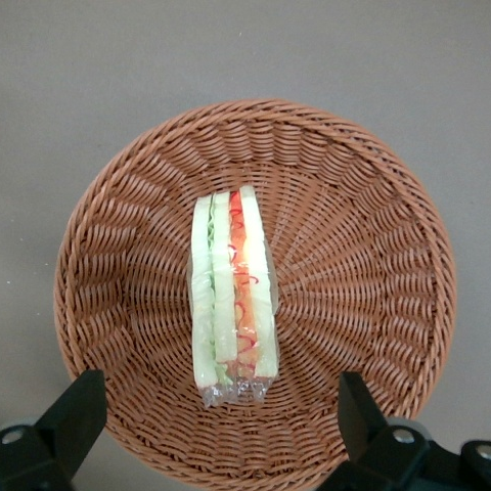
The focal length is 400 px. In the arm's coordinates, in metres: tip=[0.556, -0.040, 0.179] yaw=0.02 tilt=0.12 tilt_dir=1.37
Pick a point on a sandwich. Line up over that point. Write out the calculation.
Sandwich: at (233, 293)
Spot straight below the gripper: (229, 340)
Offset right in the picture ≈ 0.002 m
Offset up in the picture ≈ 0.023 m
Picture right, in the arm's axes = (cos(yaw), sin(yaw)) = (cos(0.02), sin(0.02)) = (1.000, 0.020)
Picture up, in the arm's axes = (-sin(yaw), cos(yaw)) = (-0.020, 1.000)
Move = offset right × picture right + offset up × picture up = 0.002 × (1.000, 0.020) + 0.023 × (-0.020, 1.000) = (0.002, 0.023) m
Goal = tip + move = (0.556, -0.040) + (0.002, 0.023) = (0.558, -0.017) m
Length of the move = √(0.002² + 0.023²) = 0.023 m
Lined up before the move (within 0.02 m)? 0.023 ≥ 0.02, so no
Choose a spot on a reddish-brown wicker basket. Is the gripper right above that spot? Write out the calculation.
Reddish-brown wicker basket: at (364, 266)
Spot straight below the gripper: (229, 340)
Offset right in the picture ≈ 0.109 m
Offset up in the picture ≈ 0.030 m
Picture right, in the arm's axes = (cos(yaw), sin(yaw)) = (cos(0.02), sin(0.02)) = (1.000, 0.020)
Picture up, in the arm's axes = (-sin(yaw), cos(yaw)) = (-0.020, 1.000)
Move = offset right × picture right + offset up × picture up = 0.109 × (1.000, 0.020) + 0.030 × (-0.020, 1.000) = (0.108, 0.032) m
Goal = tip + move = (0.556, -0.040) + (0.108, 0.032) = (0.664, -0.008) m
Length of the move = √(0.108² + 0.032²) = 0.113 m
Lined up (within 0.02 m)? 0.113 ≥ 0.02, so no
